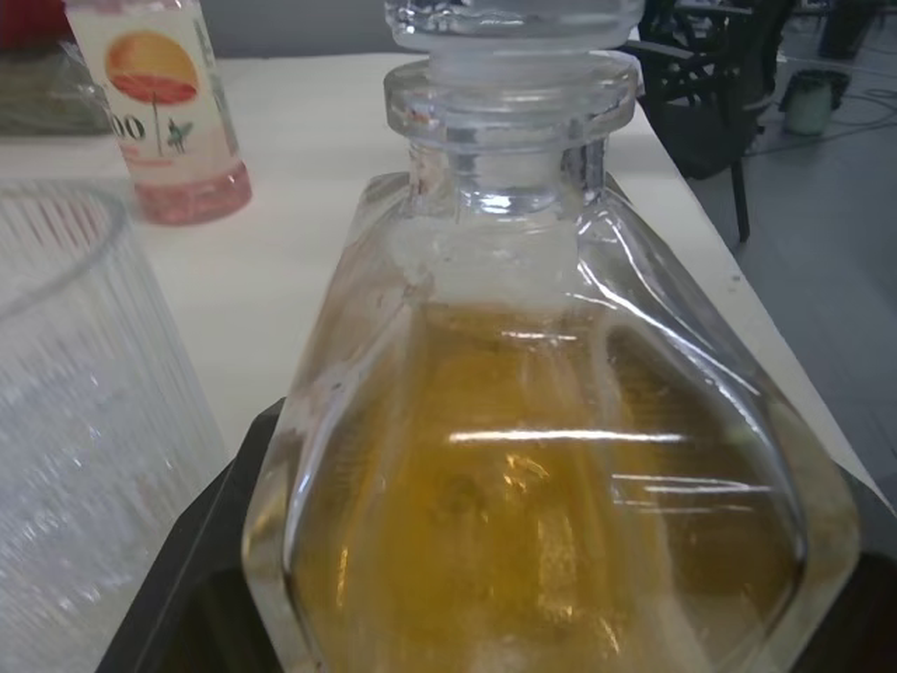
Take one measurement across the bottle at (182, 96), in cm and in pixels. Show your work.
Physical size ≈ 5.7 cm
Endpoints: (111, 118), (222, 85)
Size in pixels = √((222 − 111)² + (118 − 85)²) = 116 px
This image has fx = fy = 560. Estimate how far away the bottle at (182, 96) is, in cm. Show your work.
Depth = focal length × physical size ÷ size in pixels = 560 × 5.7 ÷ 116 = 27.5 cm
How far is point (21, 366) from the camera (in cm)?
8.4
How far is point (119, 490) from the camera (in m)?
0.105
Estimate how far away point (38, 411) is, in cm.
8.9
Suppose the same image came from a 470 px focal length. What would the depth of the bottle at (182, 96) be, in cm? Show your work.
Depth = focal length × physical size ÷ size in pixels = 470 × 5.7 ÷ 116 = 23.1 cm
